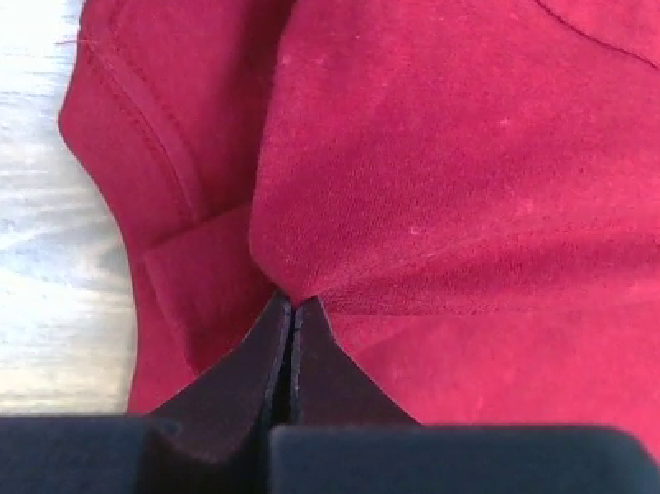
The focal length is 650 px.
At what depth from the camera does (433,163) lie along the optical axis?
0.164 meters

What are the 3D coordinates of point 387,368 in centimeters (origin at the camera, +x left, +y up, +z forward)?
(-1.7, -3.5, 18.9)

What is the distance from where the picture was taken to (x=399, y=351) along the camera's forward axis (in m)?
0.188

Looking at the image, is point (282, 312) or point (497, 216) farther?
point (497, 216)

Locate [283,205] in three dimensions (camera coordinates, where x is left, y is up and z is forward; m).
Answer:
(0.011, 0.010, 0.156)

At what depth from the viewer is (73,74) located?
0.500 feet

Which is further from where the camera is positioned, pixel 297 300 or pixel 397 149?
pixel 397 149

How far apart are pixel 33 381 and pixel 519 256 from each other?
0.455ft

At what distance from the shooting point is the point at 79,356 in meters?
0.179

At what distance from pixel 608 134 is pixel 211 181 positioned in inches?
4.20

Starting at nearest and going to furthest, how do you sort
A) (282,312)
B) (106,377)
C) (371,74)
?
(282,312) < (371,74) < (106,377)

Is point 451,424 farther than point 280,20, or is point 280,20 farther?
point 451,424

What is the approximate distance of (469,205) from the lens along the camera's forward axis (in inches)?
6.51

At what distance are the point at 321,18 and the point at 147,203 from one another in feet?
0.209

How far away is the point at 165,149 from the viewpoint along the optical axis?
16.0 cm

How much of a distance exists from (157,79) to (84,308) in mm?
66

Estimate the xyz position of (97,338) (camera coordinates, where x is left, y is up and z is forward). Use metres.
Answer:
(0.065, -0.025, 0.179)

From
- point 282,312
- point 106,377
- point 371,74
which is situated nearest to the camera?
point 282,312

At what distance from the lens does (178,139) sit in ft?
0.523

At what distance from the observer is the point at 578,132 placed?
172 millimetres

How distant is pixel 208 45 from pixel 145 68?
0.016 m

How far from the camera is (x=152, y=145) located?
0.159 meters
